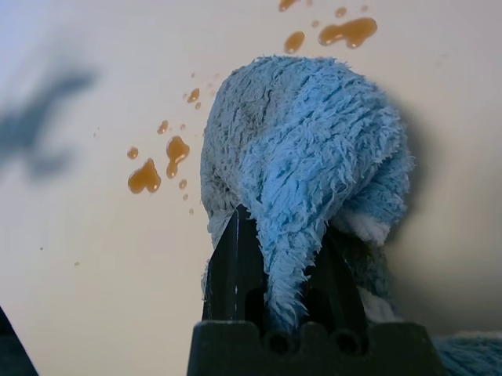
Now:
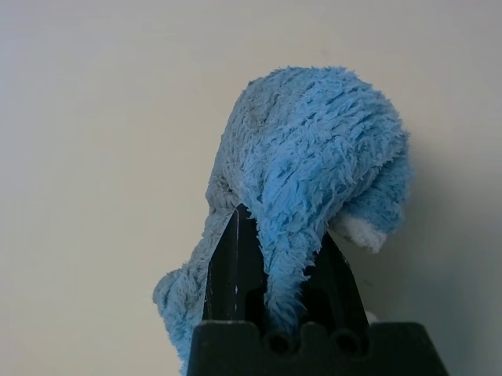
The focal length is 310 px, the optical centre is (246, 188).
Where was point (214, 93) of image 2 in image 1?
out of view
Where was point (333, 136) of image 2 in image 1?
moved
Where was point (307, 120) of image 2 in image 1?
moved
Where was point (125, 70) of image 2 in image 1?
out of view
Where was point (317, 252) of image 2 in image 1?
on the gripper
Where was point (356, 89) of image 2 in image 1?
moved
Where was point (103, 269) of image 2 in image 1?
[454, 246]
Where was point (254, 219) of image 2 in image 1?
on the gripper
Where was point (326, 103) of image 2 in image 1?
moved
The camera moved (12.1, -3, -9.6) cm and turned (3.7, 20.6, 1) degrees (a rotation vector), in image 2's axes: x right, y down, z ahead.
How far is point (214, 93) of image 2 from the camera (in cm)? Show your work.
Same point in image 1: out of view, so can't triangulate
Depth by eye ≈ 22.8 cm
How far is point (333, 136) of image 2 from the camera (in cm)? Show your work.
Same point in image 1: it moved, so can't triangulate
Depth by eye ≈ 8.5 cm
